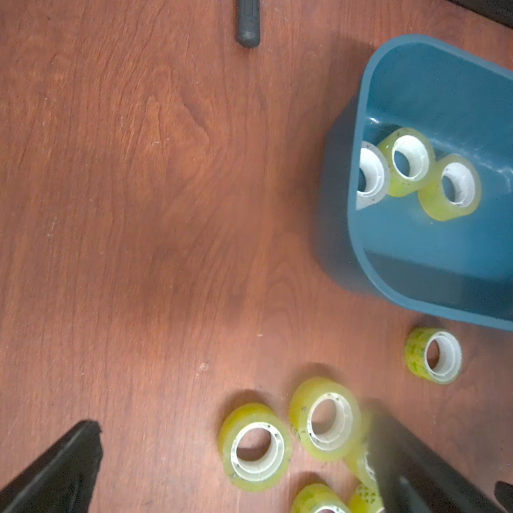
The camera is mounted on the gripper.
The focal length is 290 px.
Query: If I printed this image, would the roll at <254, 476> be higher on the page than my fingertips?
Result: No.
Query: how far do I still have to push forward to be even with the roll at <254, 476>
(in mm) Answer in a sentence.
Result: The approach-axis offset between the TCP and the roll at <254, 476> is 48 millimeters.
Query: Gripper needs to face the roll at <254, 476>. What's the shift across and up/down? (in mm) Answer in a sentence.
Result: Lining the jaws up with the roll at <254, 476> requires a translation of 10 millimeters right and 115 millimeters down.
